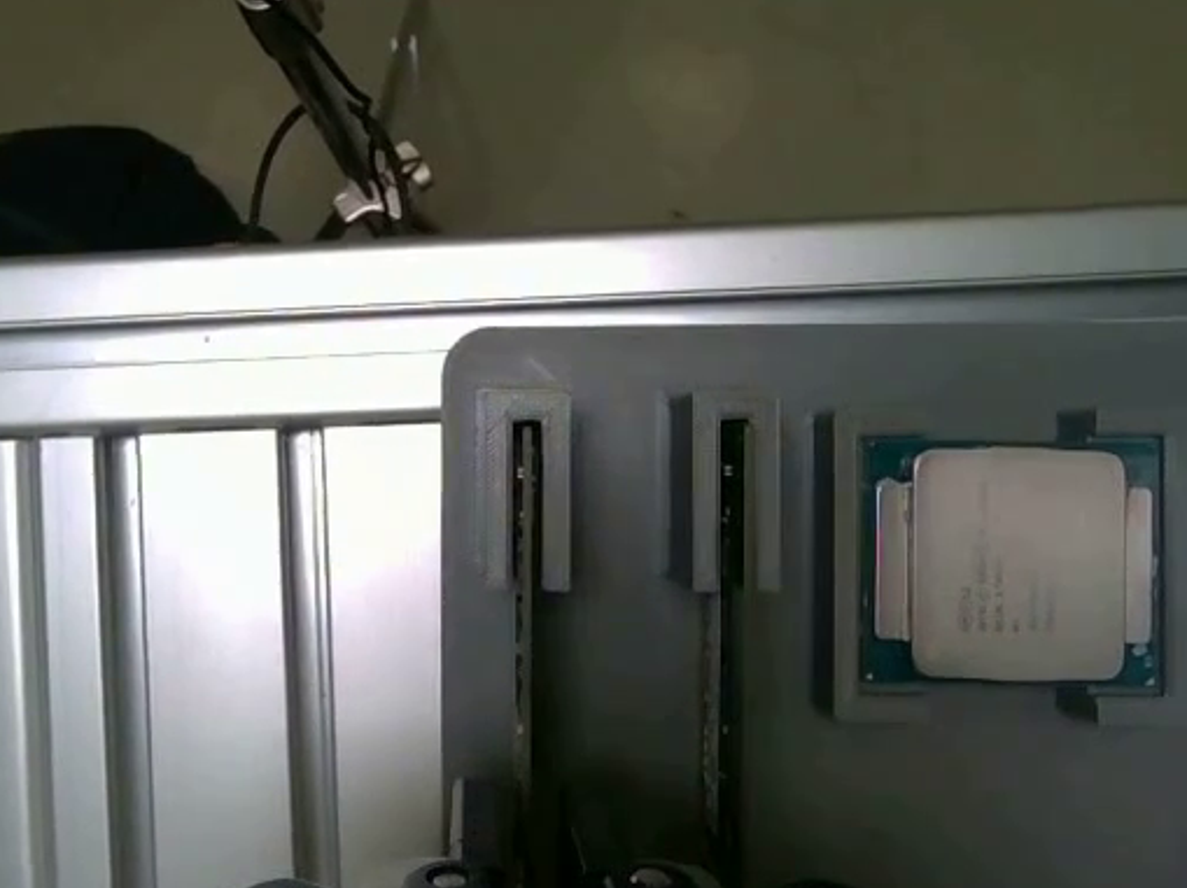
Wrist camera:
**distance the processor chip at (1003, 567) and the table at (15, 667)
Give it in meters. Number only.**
0.197

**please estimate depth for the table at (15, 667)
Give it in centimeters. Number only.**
19.4

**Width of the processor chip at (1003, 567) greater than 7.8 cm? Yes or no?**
No

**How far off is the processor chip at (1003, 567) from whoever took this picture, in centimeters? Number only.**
16.4

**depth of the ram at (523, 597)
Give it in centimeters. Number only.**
16.3

